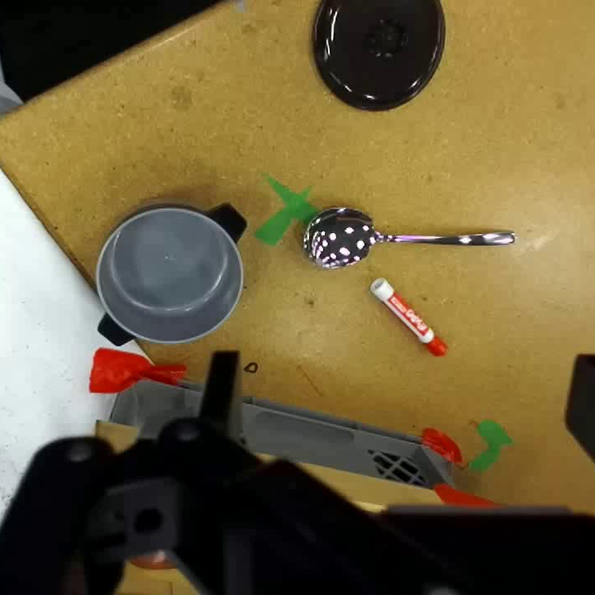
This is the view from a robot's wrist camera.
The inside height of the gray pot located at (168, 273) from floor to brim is 2 inches.
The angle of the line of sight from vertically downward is 25 degrees.
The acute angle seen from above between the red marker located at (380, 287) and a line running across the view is 46 degrees.
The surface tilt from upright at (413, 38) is 83 degrees.
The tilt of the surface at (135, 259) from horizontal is 6 degrees.
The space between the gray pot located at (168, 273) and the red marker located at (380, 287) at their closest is 6 inches.
